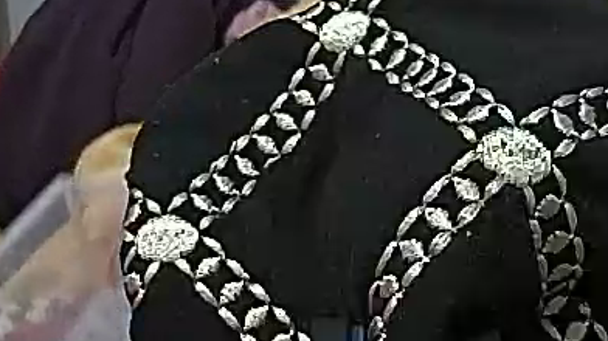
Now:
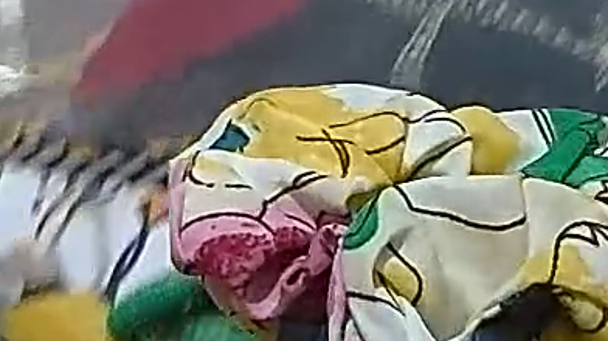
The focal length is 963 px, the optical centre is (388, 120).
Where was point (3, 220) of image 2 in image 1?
out of view
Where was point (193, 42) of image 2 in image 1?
out of view
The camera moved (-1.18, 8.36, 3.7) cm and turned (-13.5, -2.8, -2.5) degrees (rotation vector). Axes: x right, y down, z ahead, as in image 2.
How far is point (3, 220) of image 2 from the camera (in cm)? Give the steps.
Match in image 1: out of view, so can't triangulate
Depth ≈ 25.6 cm
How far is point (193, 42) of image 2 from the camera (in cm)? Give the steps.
Match in image 1: out of view, so can't triangulate
Depth ≈ 23.1 cm
